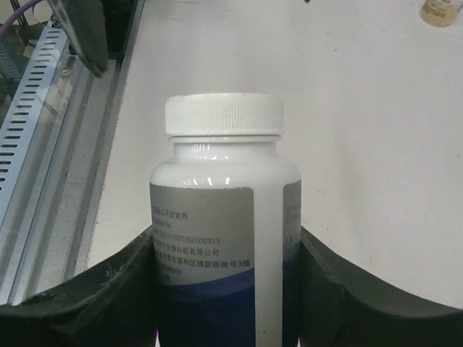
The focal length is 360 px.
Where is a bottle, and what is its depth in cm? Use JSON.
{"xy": [224, 244], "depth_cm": 10.0}
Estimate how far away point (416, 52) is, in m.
0.49
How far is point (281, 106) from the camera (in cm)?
11.1
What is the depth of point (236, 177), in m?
0.10
